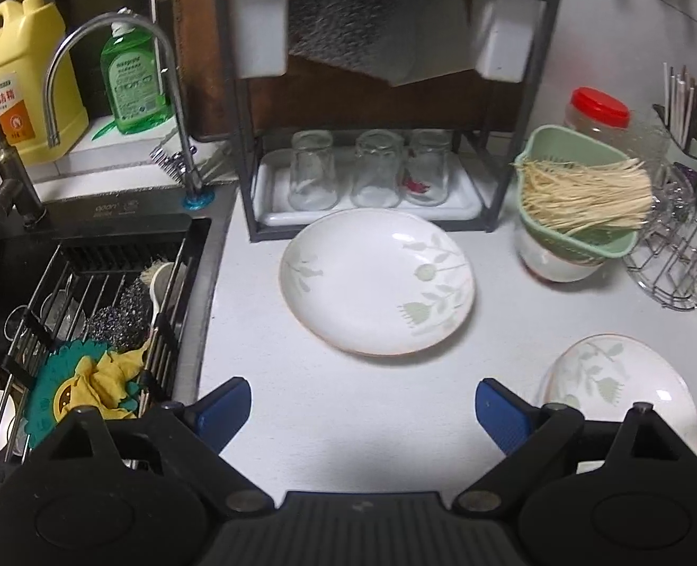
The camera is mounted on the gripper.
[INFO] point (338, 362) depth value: 0.35 m
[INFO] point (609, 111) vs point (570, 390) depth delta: 0.10 m
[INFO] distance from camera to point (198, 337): 0.36 m
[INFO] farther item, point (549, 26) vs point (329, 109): Point (329, 109)
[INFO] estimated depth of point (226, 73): 0.29 m
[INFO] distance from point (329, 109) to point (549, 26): 0.26 m
